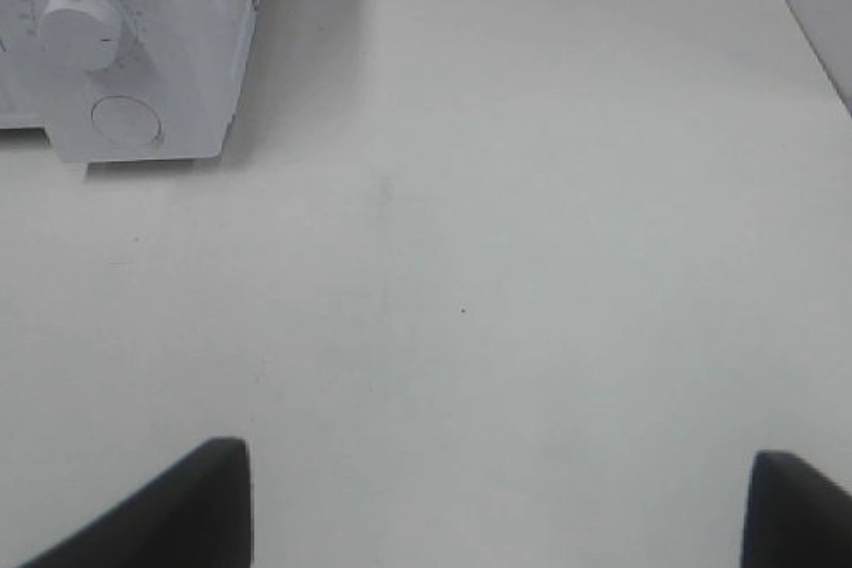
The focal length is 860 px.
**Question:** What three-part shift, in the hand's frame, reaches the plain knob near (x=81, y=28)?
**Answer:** Move 0.198 m left, 0.037 m up and 0.335 m forward.

